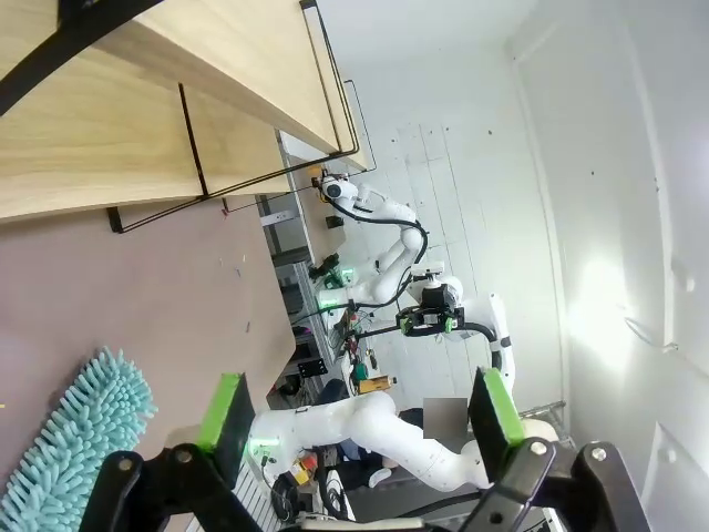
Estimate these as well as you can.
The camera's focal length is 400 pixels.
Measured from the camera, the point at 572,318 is 3.43 m away.
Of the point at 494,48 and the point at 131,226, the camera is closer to the point at 131,226.
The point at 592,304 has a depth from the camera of 2.92 m.
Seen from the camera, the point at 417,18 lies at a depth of 2.52 m.
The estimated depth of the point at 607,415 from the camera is 2.83 m.
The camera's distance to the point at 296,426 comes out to 1.01 m.
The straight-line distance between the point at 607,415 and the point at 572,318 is 1.00 m.
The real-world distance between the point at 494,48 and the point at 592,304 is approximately 2.48 m.
